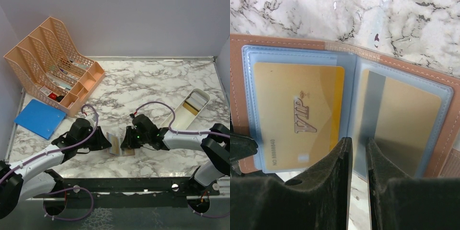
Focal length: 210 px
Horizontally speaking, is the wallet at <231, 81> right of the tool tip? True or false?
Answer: false
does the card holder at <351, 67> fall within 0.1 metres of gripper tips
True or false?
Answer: true
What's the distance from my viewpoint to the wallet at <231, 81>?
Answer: 0.124 metres
